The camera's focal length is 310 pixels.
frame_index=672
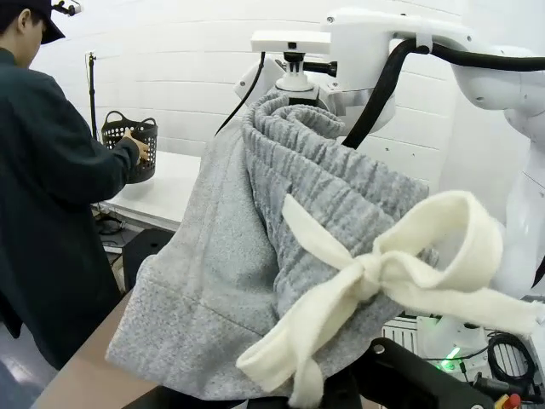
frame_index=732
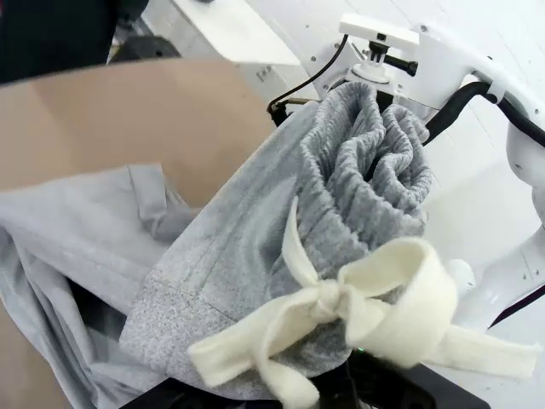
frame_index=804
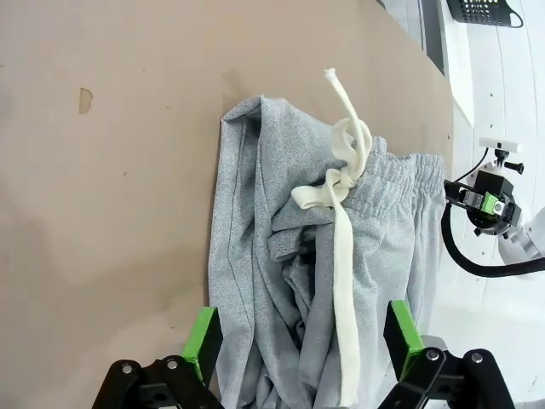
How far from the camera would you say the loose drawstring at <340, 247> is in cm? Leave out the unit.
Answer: 17
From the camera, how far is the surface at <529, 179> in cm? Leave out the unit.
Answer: 117
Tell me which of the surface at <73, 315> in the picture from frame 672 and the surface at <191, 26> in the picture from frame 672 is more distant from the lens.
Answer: surface at <191, 26> in the picture from frame 672
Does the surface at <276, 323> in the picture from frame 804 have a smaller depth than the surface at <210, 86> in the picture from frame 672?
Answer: yes
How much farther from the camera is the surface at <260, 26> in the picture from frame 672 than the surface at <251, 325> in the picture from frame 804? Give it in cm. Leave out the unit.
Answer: 127
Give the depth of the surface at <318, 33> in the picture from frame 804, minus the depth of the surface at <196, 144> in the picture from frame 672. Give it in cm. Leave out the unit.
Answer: -164
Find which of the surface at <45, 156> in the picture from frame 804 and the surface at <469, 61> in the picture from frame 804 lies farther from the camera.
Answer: surface at <469, 61> in the picture from frame 804
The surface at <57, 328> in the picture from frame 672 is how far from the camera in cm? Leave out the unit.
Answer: 49
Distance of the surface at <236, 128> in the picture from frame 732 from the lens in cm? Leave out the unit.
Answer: 63
